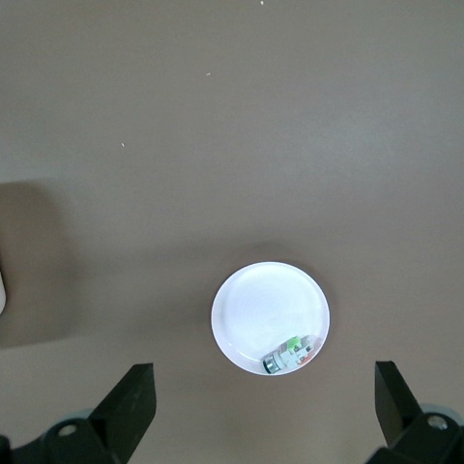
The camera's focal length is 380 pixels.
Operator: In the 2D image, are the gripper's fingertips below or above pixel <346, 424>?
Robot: above
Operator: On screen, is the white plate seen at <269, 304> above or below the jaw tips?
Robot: above
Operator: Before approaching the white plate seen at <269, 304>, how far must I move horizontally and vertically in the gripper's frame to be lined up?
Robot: left: 0.7 inches, down: 4.0 inches
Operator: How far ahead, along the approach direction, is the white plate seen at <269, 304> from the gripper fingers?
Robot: 16.5 inches
